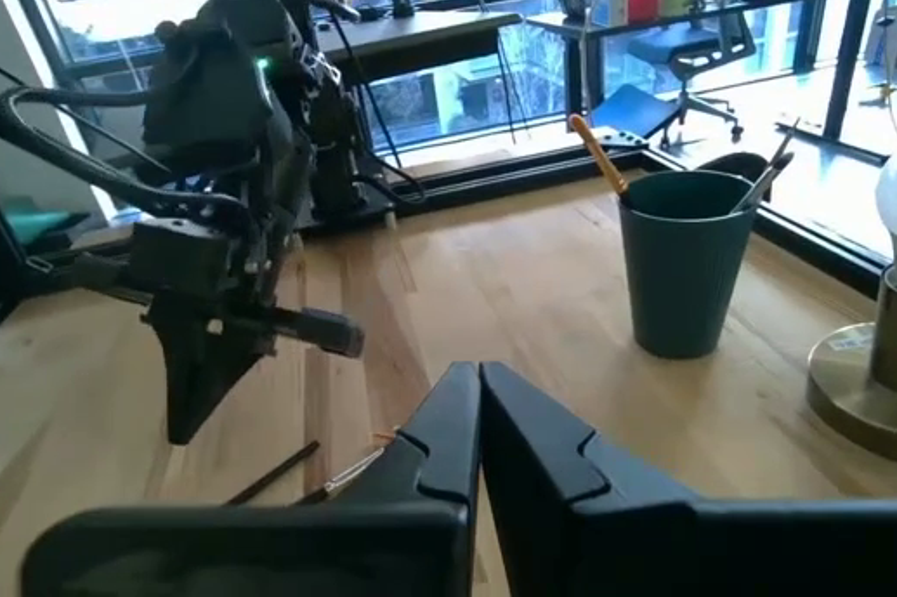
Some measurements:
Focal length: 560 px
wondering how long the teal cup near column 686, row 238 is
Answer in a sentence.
The overall length of the teal cup near column 686, row 238 works out to 12.3 cm.

